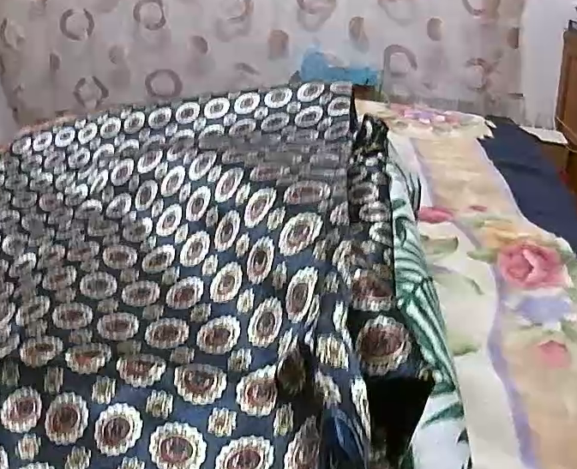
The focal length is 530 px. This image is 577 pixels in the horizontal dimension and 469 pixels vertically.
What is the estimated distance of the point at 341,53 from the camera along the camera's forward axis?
2.000 meters

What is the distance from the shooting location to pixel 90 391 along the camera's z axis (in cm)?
17.0

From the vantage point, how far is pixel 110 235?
0.260 m

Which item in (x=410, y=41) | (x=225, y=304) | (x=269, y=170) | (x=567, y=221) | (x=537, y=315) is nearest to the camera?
(x=225, y=304)

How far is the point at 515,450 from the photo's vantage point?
1.480 ft

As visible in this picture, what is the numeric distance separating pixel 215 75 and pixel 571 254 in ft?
5.421

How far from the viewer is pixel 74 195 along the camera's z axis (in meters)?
0.304

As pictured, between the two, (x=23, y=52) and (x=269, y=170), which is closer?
(x=269, y=170)

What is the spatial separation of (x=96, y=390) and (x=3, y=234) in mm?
158

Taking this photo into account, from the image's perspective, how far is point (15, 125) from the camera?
2.247m

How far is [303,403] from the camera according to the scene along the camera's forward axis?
0.153m

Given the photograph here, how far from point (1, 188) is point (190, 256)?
0.186m

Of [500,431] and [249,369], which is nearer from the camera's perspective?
[249,369]

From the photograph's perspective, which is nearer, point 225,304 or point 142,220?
point 225,304

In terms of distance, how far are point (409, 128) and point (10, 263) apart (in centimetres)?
117.0

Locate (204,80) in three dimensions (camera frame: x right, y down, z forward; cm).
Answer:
(-33.2, -64.3, 210.1)

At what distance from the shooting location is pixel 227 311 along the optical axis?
19.7 centimetres

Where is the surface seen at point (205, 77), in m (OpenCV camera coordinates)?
(-0.327, -0.652, 2.093)

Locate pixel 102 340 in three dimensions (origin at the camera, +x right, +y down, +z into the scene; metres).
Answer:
(-0.071, 0.038, 0.191)

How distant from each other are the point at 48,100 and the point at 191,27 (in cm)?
71.8

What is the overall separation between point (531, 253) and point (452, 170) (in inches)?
13.38

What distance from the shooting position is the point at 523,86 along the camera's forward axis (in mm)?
1949

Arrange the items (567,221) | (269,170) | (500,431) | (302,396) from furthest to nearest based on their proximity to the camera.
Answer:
(567,221)
(500,431)
(269,170)
(302,396)
